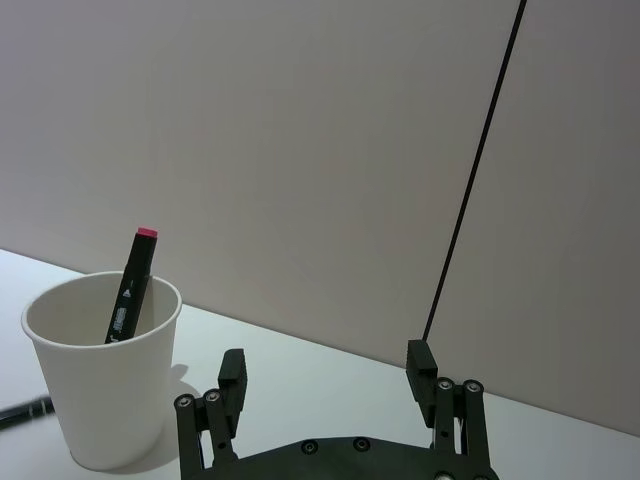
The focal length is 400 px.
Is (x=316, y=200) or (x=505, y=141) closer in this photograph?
(x=505, y=141)

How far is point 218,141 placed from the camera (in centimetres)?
38.3

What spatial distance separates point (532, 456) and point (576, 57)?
0.31m

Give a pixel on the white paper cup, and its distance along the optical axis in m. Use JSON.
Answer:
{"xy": [100, 401], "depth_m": 0.243}

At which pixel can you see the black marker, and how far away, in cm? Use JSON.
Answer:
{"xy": [129, 292], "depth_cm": 27.6}

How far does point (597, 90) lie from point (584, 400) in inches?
10.93

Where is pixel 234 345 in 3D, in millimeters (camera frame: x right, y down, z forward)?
(-90, 112, 419)

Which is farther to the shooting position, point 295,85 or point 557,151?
point 295,85

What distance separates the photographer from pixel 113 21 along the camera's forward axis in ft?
1.21

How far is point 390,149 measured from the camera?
1.105 ft

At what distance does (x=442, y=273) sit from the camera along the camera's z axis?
0.36 meters

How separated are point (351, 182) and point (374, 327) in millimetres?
153

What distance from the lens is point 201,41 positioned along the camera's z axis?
35.0 cm

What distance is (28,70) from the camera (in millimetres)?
416

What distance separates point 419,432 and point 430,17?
0.33m

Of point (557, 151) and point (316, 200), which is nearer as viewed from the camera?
point (557, 151)

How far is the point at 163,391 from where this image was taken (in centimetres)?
28.3

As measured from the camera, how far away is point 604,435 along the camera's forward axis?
34.8 cm

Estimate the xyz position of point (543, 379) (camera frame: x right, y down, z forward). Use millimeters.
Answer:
(214, 133, 372)
